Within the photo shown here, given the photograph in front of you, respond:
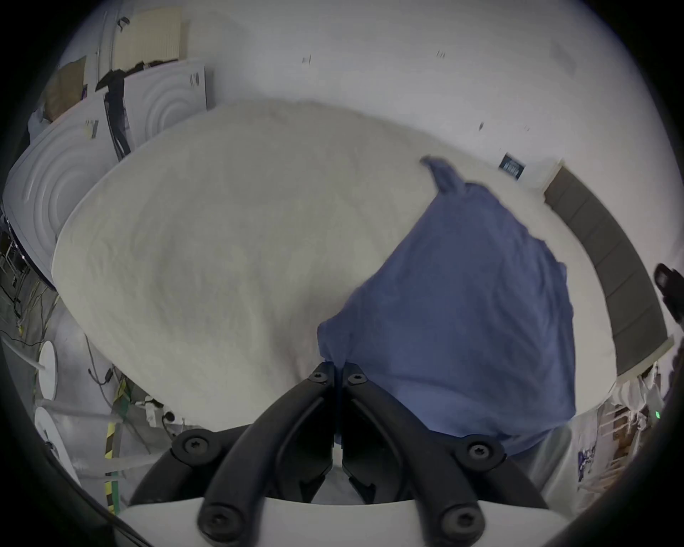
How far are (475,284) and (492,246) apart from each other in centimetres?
12.0

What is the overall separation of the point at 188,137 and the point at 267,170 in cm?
41.8

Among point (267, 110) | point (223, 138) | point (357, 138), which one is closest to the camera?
point (223, 138)

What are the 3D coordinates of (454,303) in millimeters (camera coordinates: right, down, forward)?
(140, 36, 227)

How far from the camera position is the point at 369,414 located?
61mm

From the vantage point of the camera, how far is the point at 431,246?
0.272 meters

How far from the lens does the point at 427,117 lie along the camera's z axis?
0.785 meters

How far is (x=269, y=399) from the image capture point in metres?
0.149

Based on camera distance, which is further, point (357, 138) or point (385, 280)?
point (357, 138)

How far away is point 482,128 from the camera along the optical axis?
0.729 meters

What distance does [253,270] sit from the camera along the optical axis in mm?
210

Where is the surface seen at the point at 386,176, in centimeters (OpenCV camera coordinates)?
(8.9, -19.9, 37.4)

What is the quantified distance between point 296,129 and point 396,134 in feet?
1.261

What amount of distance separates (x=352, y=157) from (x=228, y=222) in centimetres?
30.1

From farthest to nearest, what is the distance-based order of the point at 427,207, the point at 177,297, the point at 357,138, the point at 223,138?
the point at 357,138, the point at 223,138, the point at 427,207, the point at 177,297

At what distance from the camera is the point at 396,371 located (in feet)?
0.569

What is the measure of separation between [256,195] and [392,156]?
1.186 feet

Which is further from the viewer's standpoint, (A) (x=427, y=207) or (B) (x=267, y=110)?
(B) (x=267, y=110)

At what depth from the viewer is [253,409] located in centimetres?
14.1

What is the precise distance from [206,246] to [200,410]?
186mm

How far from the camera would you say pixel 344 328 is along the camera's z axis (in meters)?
0.191

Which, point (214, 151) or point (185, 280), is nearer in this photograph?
point (185, 280)

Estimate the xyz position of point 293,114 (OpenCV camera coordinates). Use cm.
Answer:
(-18.1, -59.1, 58.5)
